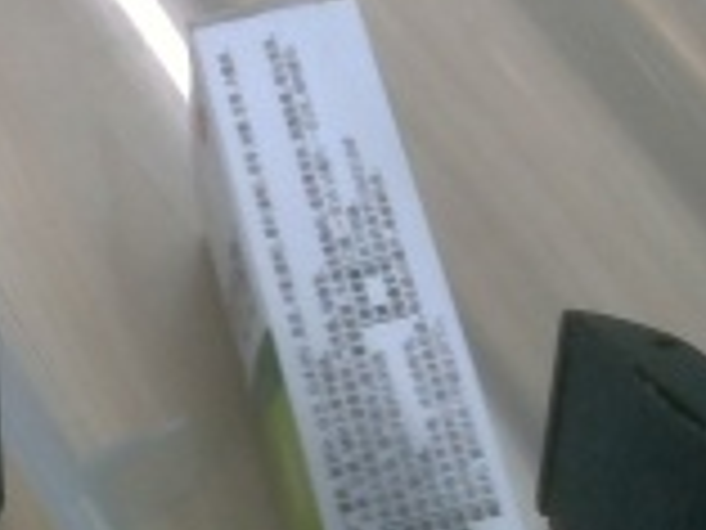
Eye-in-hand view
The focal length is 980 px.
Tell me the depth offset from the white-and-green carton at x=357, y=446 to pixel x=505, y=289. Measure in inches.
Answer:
Looks like 4.4 in.
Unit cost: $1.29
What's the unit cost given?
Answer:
The unit cost is $1.29.
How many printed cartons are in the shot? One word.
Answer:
One
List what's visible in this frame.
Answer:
A printed carton on a wood-look surface, a dark gripper-like part at the right edge, and something translucent at the lower left.
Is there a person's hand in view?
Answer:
No, no hand visible.
